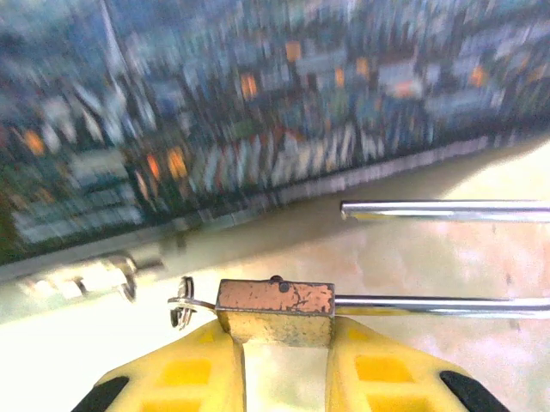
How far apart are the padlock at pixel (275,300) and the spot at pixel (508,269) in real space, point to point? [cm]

12.5 cm

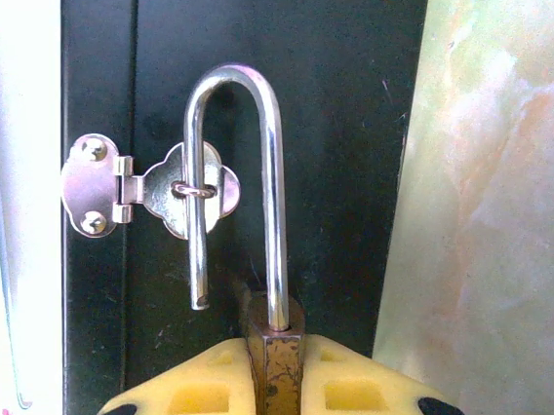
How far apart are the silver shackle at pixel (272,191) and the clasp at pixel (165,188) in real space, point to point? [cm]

3.0 cm

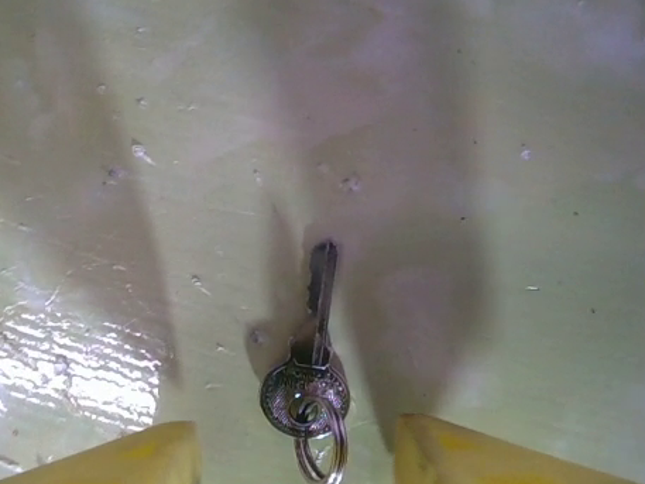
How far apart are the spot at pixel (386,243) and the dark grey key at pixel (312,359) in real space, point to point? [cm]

2.4 cm

